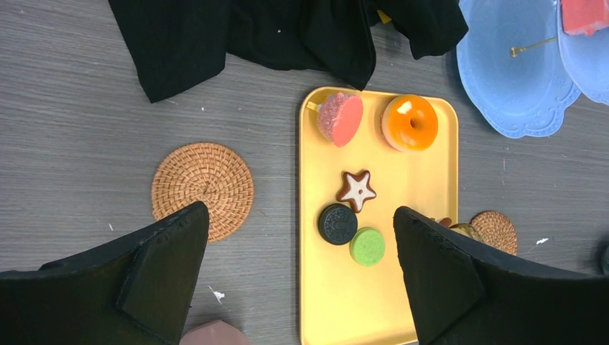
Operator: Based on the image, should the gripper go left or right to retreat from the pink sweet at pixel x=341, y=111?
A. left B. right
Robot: A.
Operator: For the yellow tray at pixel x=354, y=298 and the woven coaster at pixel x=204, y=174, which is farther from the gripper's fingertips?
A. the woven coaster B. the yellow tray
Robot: B.
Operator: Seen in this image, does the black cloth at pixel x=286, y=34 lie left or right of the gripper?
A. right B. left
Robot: B.
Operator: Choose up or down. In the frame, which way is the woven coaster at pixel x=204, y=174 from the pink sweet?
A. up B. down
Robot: B.
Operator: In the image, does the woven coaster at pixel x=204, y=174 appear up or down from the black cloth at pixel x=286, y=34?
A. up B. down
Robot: B.
